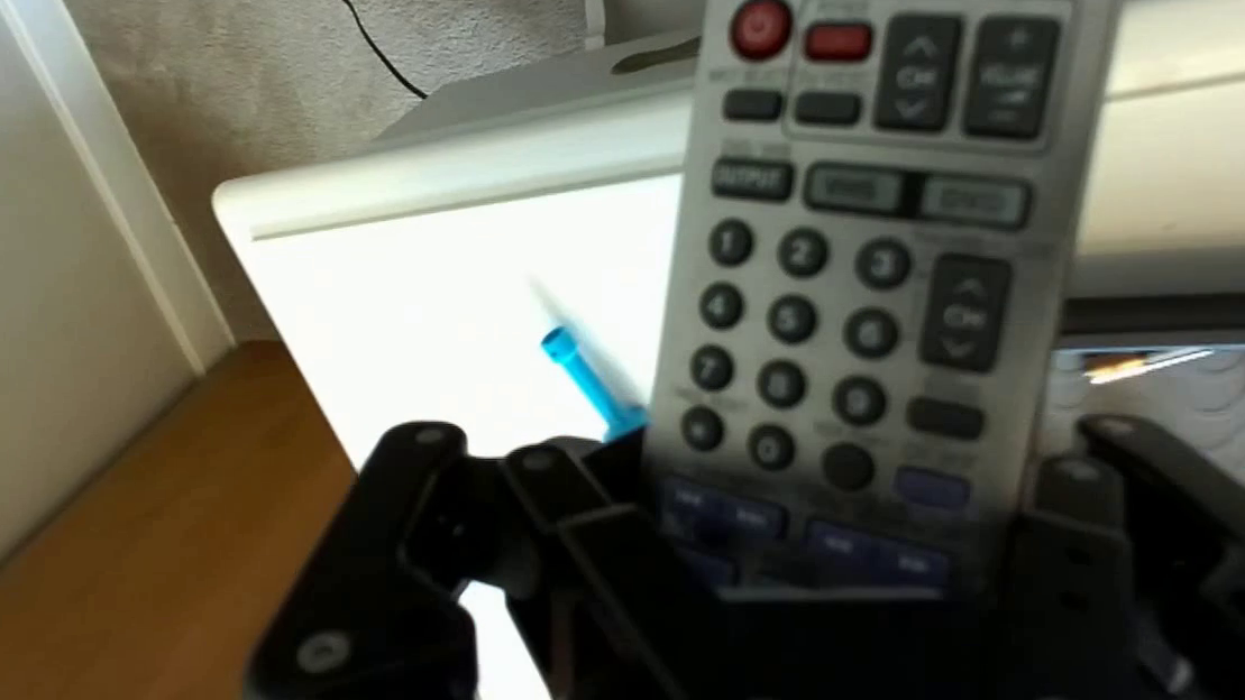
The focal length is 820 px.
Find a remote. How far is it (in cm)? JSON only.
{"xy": [903, 67], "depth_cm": 9.8}
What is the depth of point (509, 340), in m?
0.34
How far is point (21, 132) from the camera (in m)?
1.15
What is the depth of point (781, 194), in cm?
10.8
